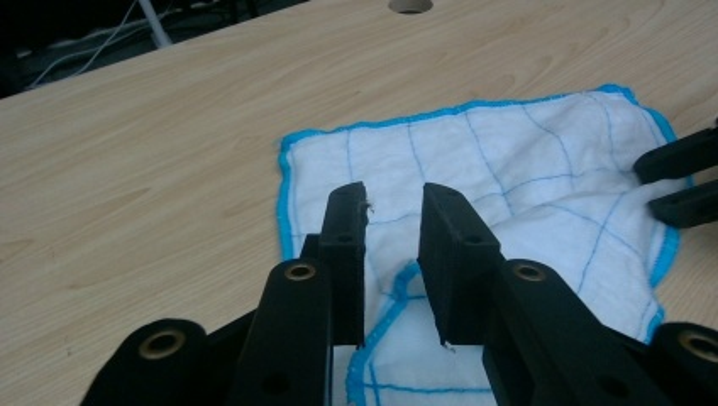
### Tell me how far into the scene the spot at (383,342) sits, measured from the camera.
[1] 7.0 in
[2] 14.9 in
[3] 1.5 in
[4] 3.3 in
[1]

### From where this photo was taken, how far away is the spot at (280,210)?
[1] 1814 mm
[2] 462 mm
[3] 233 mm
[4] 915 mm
[3]

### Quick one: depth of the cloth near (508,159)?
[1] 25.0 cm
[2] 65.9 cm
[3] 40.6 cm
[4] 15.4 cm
[1]

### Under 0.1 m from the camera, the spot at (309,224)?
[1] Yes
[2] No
[2]

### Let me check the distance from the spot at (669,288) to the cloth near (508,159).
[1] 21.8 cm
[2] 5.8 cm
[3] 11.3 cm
[3]

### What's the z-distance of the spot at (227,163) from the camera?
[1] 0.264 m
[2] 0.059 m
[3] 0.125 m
[1]

